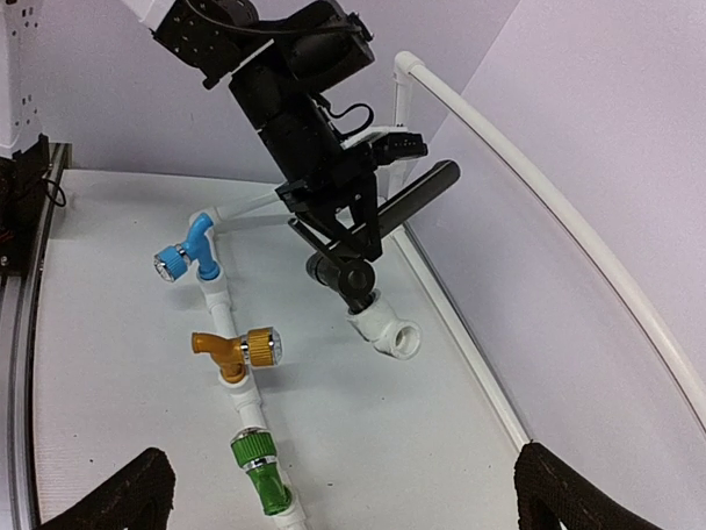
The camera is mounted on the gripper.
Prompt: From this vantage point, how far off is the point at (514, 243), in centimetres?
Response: The point at (514, 243) sits about 71.0 centimetres away.

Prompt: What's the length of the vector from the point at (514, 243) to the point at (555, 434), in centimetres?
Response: Best guess: 35.9 centimetres.

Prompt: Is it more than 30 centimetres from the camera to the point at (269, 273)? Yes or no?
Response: yes

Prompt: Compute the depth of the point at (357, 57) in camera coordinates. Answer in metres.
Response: Somewhere near 0.282 metres.

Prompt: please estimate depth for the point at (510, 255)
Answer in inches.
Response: The depth is 28.3 inches.

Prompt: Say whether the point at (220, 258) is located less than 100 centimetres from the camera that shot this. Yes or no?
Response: yes

